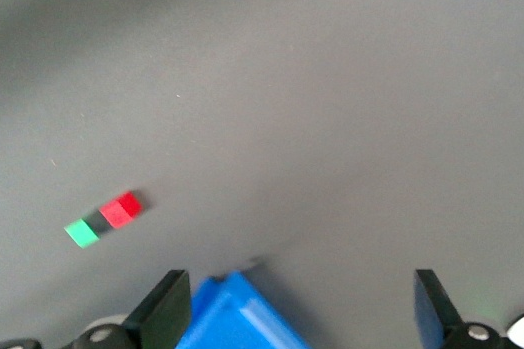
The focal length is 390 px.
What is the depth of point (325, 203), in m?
0.61
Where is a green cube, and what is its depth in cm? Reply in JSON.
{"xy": [80, 231], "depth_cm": 62.1}
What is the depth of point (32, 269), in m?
0.65
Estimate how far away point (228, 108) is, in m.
0.56
